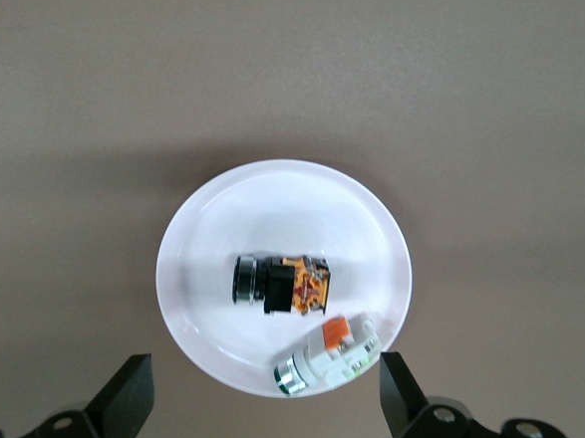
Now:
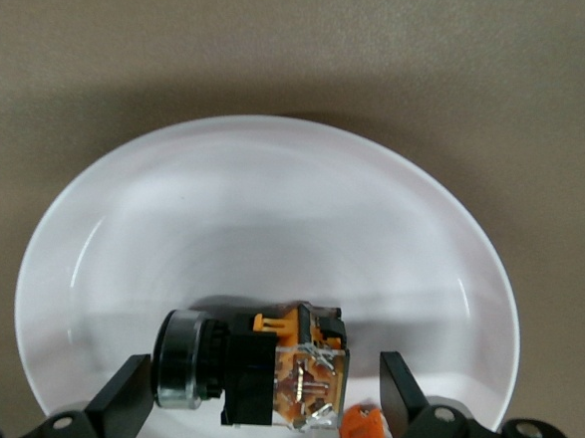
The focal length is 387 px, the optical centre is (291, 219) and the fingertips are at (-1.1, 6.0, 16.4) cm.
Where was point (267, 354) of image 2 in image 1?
[290, 273]
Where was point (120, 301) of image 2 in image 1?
[208, 253]
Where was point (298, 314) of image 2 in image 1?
[304, 259]
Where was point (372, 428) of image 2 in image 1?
[340, 326]
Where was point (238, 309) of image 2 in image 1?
[272, 256]
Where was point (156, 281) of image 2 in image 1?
[228, 242]
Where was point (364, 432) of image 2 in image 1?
[336, 328]
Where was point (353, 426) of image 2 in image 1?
[330, 326]
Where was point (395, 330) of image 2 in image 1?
[353, 271]
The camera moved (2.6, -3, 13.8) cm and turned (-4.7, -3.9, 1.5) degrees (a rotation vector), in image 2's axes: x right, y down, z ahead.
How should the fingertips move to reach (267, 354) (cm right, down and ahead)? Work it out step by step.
In image 1: (290, 273)
Lens distortion: small
Corrected for the turn = (290, 273) rotated by (4.7, 3.9, -1.5) degrees = (317, 241)
Shift in y = 241 - 354 = -113 px
Pixels from centre = 241 - 219 = 22 px
Depth = (focal length * move down - pixels from centre * move ahead) / shift = (387 * (-3) - 22 * 13.8) / (-113) = (-1161 - 303.6) / (-113) = -1464.6 / (-113) = 13.0 cm
Right of the camera = (x - centre x) * depth / focal length = (267 - 291) * 13.0 / 387 = -0.8 cm
Down from the camera = (y - centre y) * depth / focal length = (354 - 219) * 13.0 / 387 = 4.5 cm
Offset = (right, down, depth) - fingertips = (-0.8, 4.5, 13.0) - (-1.1, 6.0, 16.4) = (0.3, -1.5, -3.4) cm
If I closed now, would that point be between the fingertips? no
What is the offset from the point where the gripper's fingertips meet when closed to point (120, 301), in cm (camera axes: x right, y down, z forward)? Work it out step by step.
In image 1: (208, 253)
Lens distortion: small
Corrected for the turn = (208, 253) rotated by (4.7, 3.9, -1.5) degrees = (236, 223)
Shift in x = 236 - 120 = 116 px
Pixels from centre = 236 - 291 = -55 px
Depth = (focal length * move right - pixels from centre * move ahead) / shift = (387 * 2.6 - (-55) * 13.8) / 116 = (1006.2 - (-759)) / 116 = 1765.2 / 116 = 15.2 cm
Right of the camera = (x - centre x) * depth / focal length = (120 - 291) * 15.2 / 387 = -6.7 cm
Down from the camera = (y - centre y) * depth / focal length = (301 - 219) * 15.2 / 387 = 3.2 cm
Offset = (right, down, depth) - fingertips = (-6.7, 3.2, 15.2) - (-1.1, 6.0, 16.4) = (-5.6, -2.8, -1.2) cm
If I closed now, would that point be between the fingertips? no
